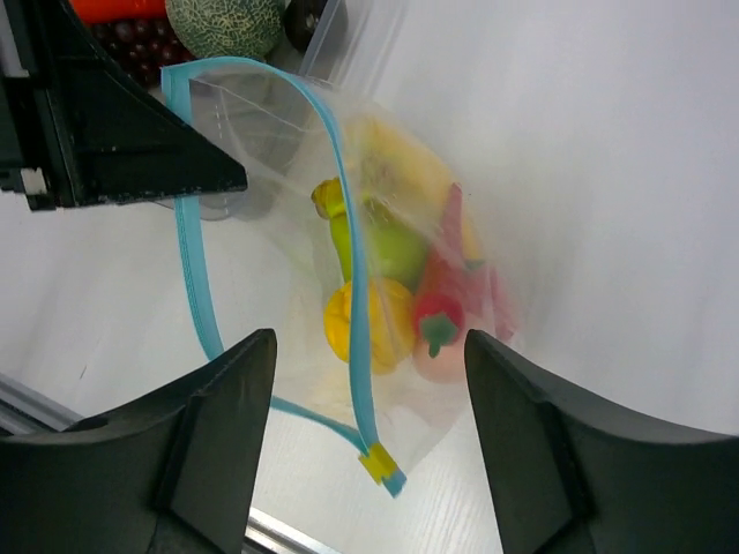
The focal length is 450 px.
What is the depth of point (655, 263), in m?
0.388
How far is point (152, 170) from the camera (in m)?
0.218
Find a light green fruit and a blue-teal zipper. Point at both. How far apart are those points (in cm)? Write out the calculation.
Light green fruit: pixel (214, 28), depth ≈ 43.7 cm
Blue-teal zipper: pixel (176, 77), depth ≈ 22.8 cm
Difference across the image ≈ 15.4 cm
Depth difference = 43.7 - 22.8 = 20.9 cm
Straight-line distance = √(difference across the image² + depth difference²) = √(15.4² + 20.9²) = 26.0 cm
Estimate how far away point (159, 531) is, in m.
0.071
